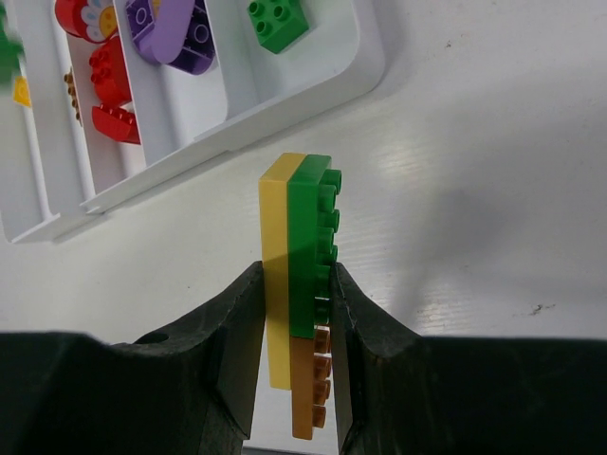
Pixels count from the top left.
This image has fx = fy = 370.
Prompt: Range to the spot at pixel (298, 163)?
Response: 13.8 cm

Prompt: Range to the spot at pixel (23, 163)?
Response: 46.7 cm

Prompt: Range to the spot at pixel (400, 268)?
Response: 23.9 cm

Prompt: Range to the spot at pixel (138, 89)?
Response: 31.8 cm

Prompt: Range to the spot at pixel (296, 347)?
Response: 14.7 cm

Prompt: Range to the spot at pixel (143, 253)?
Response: 37.1 cm

